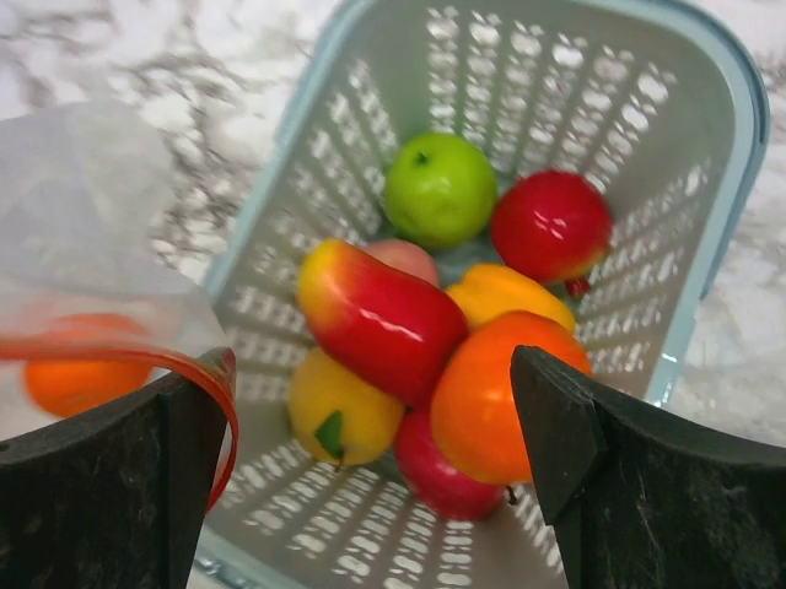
Q: The gripper must shift which way to line up with the pale teal lattice basket at column 700, row 221, left or right?
A: right
Q: If I'm looking through this camera, how far away is the pale teal lattice basket at column 700, row 221? Measure in cm. Just the number.
A: 19.6
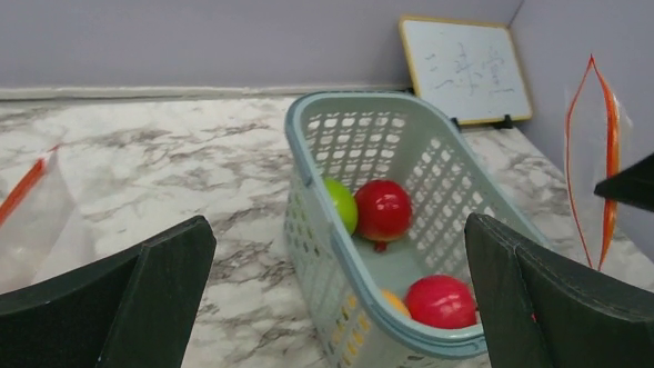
Q: The gripper must shift which way to line up with the basket at column 333, row 287, left or right?
A: left
Q: If I'm looking through this camera, how far away is the basket at column 333, row 287? Measure in cm. Just the number.
A: 37.8
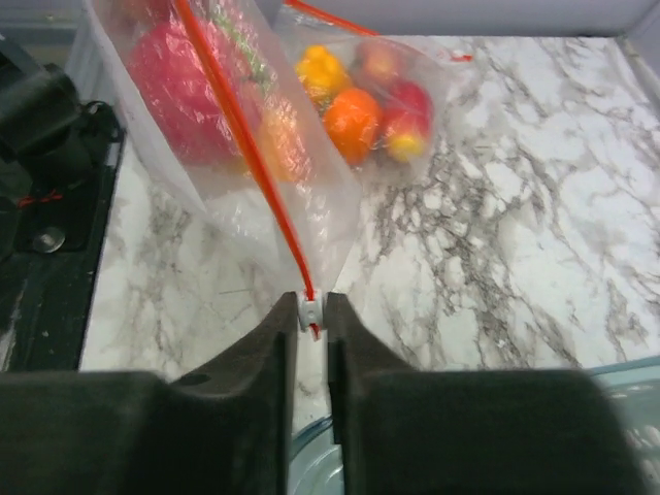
Q: If I'm looking through this camera, how far away is the white zipper slider at column 311, row 310? Measure in cm. Just the number.
A: 14.1
